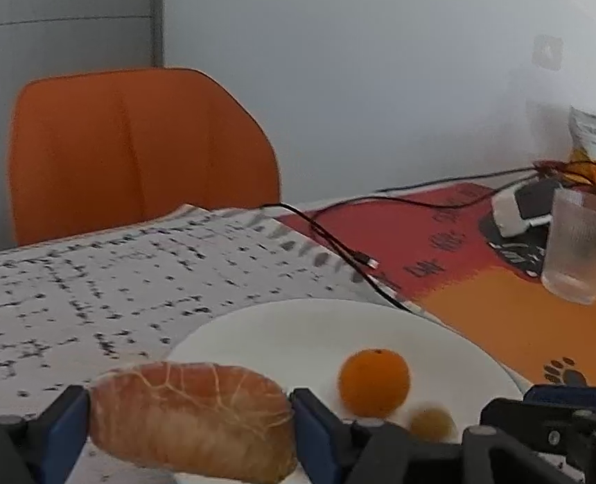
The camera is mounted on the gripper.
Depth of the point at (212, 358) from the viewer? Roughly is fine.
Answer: ~29 cm.
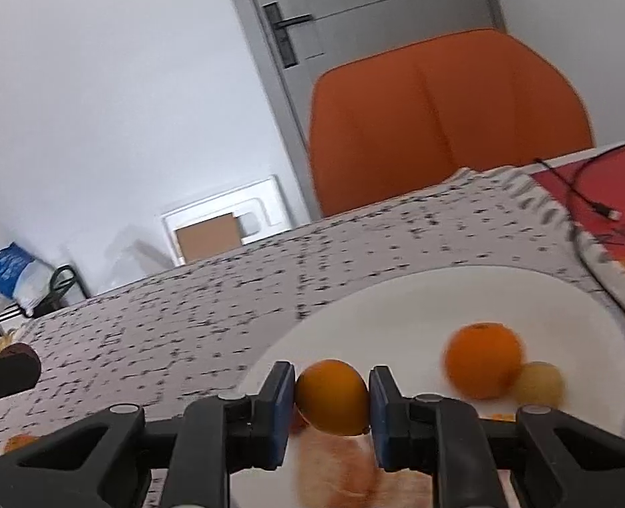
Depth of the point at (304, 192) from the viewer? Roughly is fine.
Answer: ~181 cm.
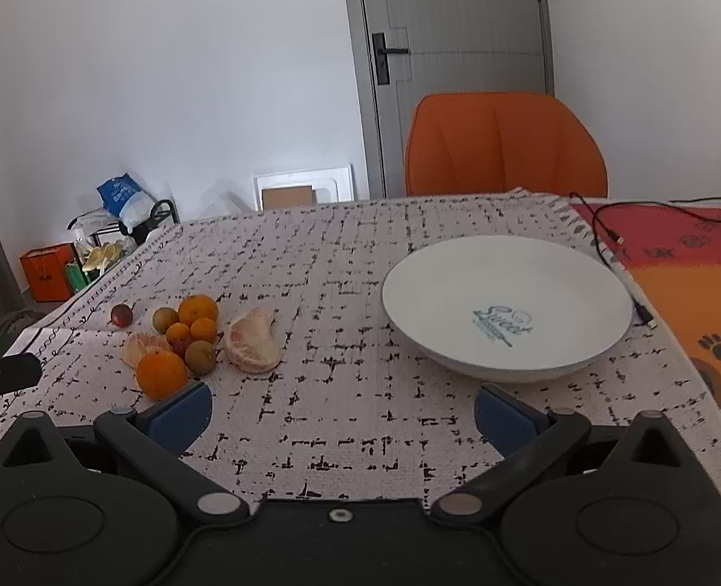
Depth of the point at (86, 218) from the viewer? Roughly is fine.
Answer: ~181 cm.
